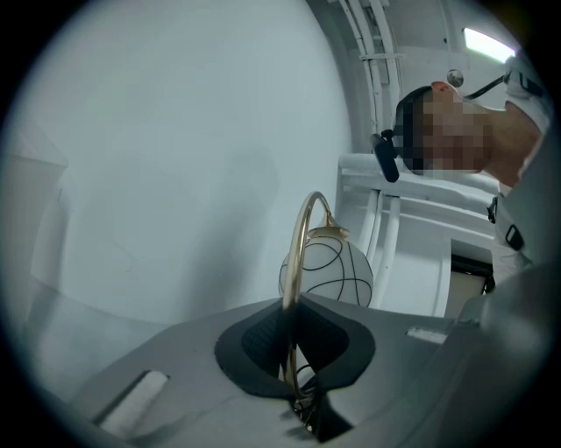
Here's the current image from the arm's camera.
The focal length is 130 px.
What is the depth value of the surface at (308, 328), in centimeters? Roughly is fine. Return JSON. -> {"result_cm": 7}
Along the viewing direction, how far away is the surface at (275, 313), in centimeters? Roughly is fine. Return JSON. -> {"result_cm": 7}
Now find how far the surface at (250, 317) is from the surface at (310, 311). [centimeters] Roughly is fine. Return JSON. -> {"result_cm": 3}
